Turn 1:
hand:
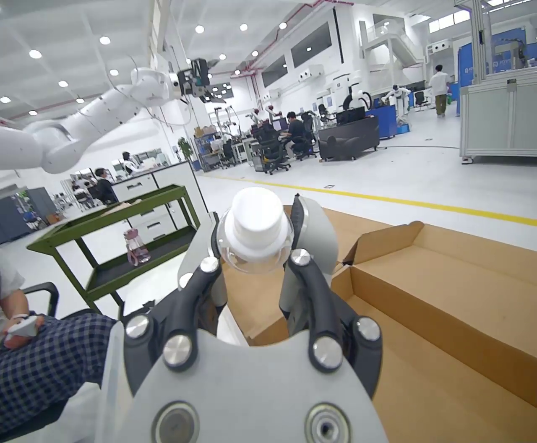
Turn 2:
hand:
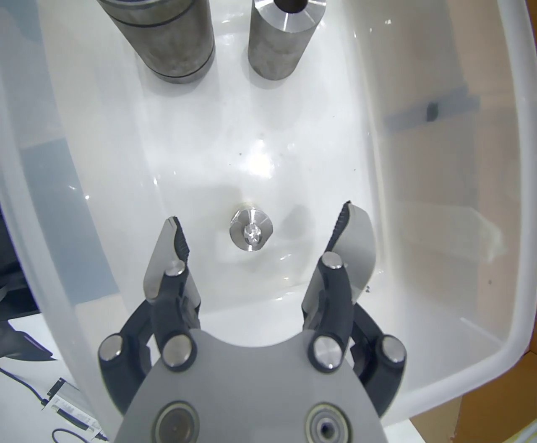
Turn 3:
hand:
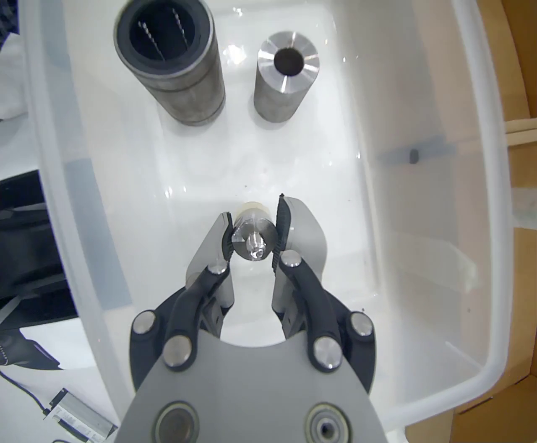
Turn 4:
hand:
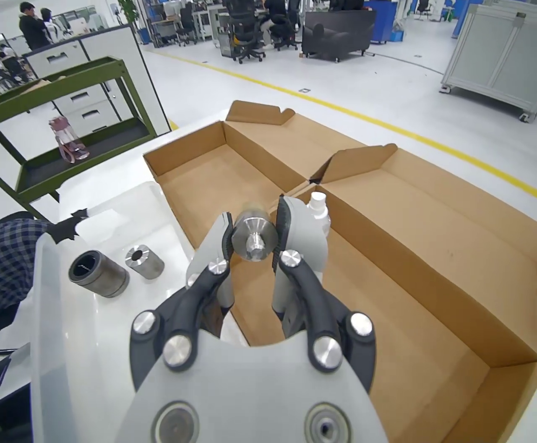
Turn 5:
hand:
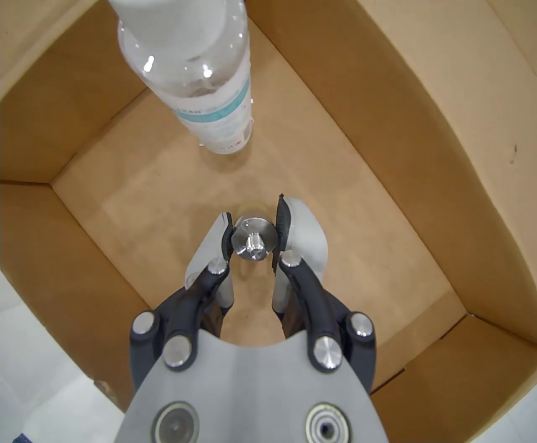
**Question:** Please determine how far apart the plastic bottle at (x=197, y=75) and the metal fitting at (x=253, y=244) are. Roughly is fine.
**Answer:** Close to 7 cm.

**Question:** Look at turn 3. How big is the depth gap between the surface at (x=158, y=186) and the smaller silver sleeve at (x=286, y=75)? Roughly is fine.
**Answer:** About 5 cm.

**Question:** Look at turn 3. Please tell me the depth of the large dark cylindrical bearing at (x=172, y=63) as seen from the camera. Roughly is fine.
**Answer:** The depth is 10 cm.

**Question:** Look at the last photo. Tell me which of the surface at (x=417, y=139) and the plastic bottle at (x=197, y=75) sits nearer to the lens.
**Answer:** That would be the plastic bottle at (x=197, y=75).

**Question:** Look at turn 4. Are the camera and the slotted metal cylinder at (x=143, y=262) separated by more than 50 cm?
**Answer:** No

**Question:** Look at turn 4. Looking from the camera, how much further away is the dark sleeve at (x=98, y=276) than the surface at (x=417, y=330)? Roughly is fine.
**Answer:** The gap is 4 cm.

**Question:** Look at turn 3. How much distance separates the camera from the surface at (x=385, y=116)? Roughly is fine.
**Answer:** It's about 14 cm away.

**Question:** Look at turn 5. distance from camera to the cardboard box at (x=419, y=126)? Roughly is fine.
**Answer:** Somewhere near 10 cm.

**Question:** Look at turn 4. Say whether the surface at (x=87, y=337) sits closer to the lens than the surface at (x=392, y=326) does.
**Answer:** No

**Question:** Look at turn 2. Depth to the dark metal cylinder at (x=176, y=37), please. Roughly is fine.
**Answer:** 10 cm or so.

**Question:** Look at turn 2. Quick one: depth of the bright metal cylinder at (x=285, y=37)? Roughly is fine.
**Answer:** The depth is 10 cm.

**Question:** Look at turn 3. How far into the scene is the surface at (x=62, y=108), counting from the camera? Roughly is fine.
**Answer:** Approximately 16 cm.

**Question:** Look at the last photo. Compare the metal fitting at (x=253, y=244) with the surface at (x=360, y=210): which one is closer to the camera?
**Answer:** The metal fitting at (x=253, y=244) is in front.

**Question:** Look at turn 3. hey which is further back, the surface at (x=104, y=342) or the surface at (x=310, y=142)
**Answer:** The surface at (x=310, y=142) is deeper.

